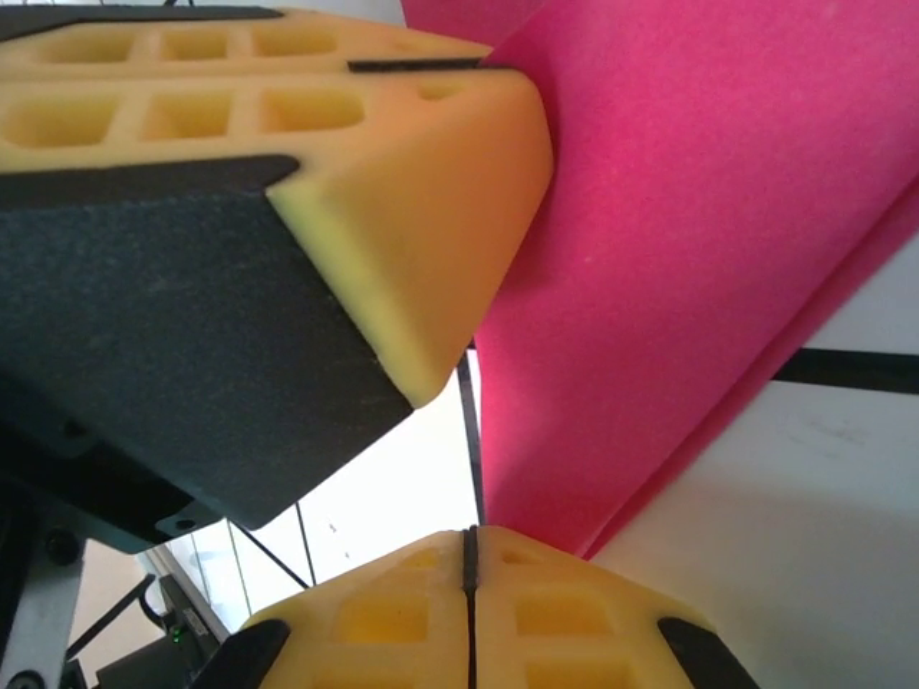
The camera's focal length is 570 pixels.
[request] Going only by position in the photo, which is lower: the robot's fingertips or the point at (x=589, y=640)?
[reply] the point at (x=589, y=640)
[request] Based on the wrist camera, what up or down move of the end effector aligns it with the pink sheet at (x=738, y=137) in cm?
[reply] up: 6.6
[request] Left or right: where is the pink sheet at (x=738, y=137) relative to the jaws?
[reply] right
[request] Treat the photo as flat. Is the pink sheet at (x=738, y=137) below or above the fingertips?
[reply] above
